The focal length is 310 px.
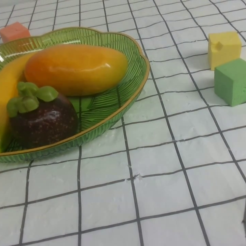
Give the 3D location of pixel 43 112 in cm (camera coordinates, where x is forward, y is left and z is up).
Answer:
(29.8, 7.4, 0.9)

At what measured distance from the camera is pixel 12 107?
30.2 centimetres

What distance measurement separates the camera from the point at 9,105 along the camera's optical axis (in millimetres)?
304

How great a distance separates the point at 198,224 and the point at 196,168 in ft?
0.182

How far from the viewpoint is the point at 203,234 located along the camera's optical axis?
22.8cm

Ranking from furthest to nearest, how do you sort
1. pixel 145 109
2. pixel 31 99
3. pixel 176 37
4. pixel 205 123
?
pixel 176 37 > pixel 145 109 > pixel 205 123 > pixel 31 99

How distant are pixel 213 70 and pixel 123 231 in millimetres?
242

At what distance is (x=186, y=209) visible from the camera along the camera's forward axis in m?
0.245

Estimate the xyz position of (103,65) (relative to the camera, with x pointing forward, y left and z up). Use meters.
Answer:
(0.354, 0.021, 0.065)

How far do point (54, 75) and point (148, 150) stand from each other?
0.135 meters

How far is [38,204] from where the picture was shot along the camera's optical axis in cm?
27.9

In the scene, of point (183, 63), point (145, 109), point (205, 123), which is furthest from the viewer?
point (183, 63)

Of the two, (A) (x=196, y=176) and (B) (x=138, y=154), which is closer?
(A) (x=196, y=176)

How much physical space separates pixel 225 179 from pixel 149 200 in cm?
6.8

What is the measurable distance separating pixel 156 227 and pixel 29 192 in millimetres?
124

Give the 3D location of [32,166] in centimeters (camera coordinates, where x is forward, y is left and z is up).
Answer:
(31.4, 8.9, -4.3)

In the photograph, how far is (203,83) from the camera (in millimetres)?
373

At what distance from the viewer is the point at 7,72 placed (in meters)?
0.373

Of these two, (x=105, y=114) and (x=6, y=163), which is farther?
(x=105, y=114)

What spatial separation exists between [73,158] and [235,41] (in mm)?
238

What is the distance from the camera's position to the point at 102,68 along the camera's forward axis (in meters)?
0.353

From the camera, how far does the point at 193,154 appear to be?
0.948ft

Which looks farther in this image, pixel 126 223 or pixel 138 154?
pixel 138 154
